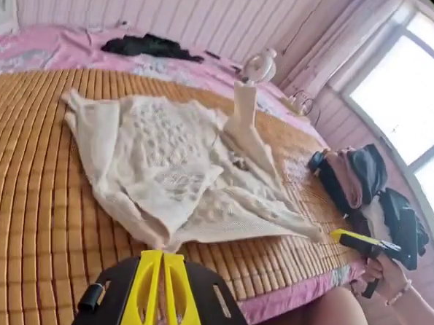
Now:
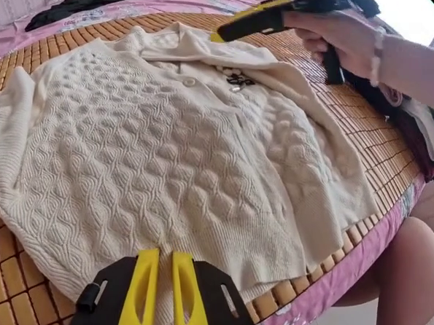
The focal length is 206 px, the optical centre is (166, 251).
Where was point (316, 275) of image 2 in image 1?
[258, 293]
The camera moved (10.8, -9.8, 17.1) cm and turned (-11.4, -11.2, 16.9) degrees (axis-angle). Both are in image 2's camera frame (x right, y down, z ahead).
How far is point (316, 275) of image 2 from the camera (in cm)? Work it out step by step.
Same point in image 1: (258, 293)
Lens distortion: too large to triangulate
Depth ≈ 23.0 cm
